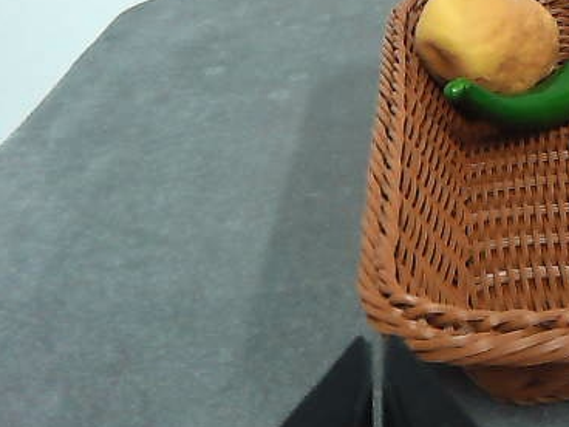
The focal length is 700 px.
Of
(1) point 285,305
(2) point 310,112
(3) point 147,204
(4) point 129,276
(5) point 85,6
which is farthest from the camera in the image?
(5) point 85,6

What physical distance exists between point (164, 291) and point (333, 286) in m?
0.082

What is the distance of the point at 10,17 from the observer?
76.5cm

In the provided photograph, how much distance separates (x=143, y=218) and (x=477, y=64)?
0.649 feet

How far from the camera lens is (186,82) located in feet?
1.786

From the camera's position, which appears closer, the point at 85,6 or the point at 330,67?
the point at 330,67

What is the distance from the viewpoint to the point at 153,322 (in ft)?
1.072

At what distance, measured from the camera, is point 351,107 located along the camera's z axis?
1.488ft

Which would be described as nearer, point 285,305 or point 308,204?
point 285,305

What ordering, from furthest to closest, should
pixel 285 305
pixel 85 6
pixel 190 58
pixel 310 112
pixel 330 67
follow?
pixel 85 6, pixel 190 58, pixel 330 67, pixel 310 112, pixel 285 305

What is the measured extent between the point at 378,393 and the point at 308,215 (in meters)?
0.128

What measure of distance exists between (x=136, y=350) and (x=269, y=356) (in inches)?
2.41

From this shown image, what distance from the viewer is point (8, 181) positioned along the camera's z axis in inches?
18.58

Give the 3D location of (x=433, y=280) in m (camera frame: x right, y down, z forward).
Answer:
(0.055, 0.025, 0.254)

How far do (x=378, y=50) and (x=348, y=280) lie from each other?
0.258 m

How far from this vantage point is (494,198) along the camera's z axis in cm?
32.5

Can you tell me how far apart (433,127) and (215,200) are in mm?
132

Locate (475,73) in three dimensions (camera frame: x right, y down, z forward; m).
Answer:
(0.095, -0.070, 0.339)

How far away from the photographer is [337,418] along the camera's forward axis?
0.094m

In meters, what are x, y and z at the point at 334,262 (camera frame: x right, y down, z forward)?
(0.024, 0.023, 0.330)

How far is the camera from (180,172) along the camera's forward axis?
43.3 cm

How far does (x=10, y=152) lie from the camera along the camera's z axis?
507mm

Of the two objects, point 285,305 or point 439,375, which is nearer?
point 439,375
